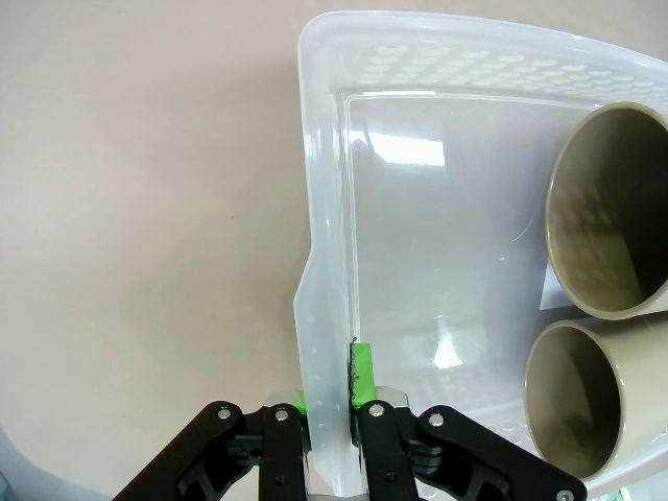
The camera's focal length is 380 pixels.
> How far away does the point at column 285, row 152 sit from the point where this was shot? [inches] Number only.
7.4
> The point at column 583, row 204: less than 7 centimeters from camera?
No.
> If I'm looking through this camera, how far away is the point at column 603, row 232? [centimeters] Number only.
15.6
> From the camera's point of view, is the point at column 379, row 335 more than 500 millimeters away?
No.
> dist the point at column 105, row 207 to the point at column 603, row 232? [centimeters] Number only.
28.1
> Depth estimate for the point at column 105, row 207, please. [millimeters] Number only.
204
